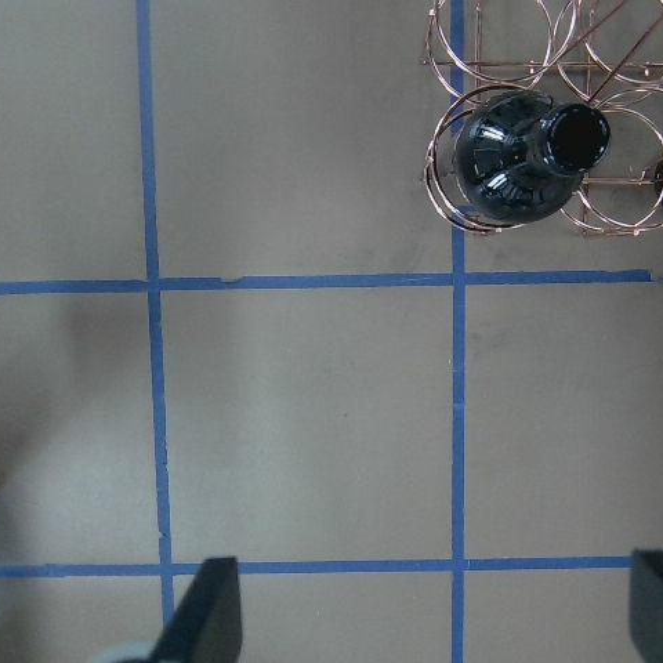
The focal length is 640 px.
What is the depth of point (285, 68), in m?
0.497
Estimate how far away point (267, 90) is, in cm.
49.8
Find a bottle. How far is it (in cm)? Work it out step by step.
Pixel: (520, 183)
Edge pixels: (511, 222), (544, 96)
Size in pixels = √((544 - 511)² + (222 - 96)²) = 130 px
Actual size ≈ 6.8 cm
Distance from the camera = focal length · actual size / size in pixels = 640 · 6.8 / 130 = 33.5 cm
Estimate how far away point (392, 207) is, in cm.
50.8
